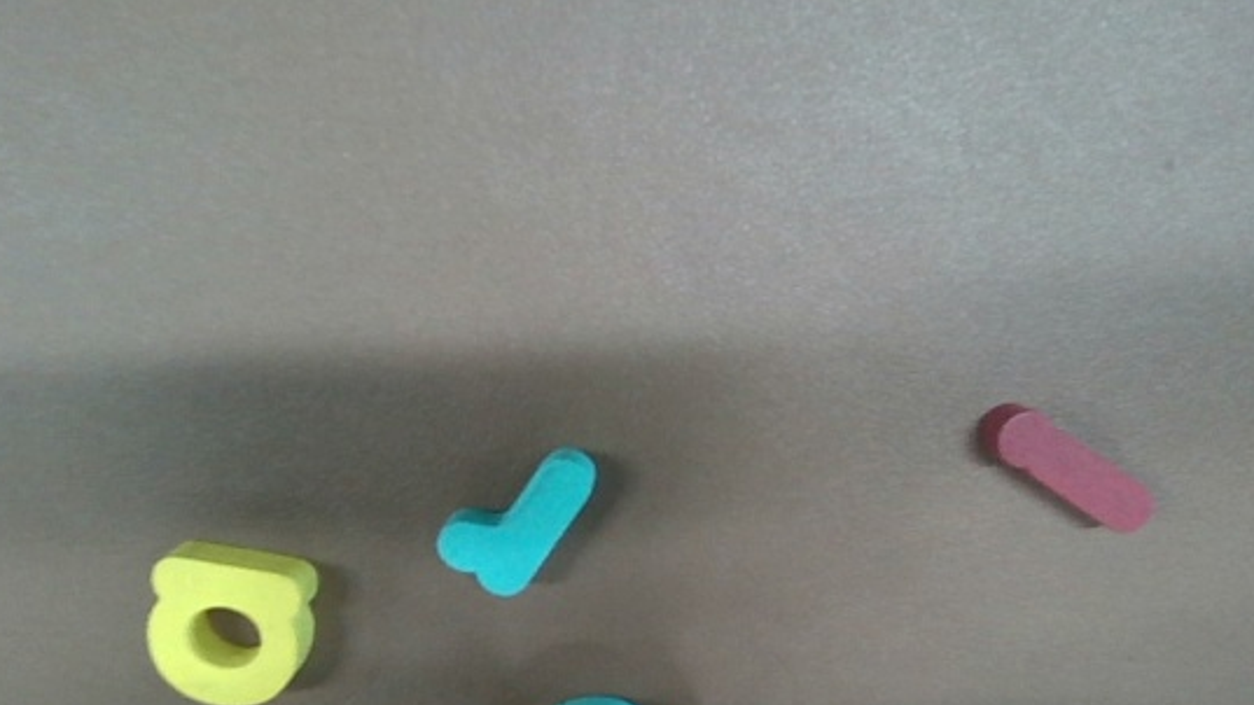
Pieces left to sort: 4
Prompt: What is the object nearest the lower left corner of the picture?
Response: A yellow foam-like piece with a round hole

Prompt: The small red bar near column 1068, row 468 — real length?
Response: 30 mm

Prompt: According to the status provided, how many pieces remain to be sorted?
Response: There are 4 pieces left to sort.

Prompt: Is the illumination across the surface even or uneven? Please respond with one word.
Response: Uneven

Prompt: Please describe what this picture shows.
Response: The picture shows a few colourful, thick, letter-like pieces in yellow, turquoise and dark pink scattered on a plain greyish-brown surface.

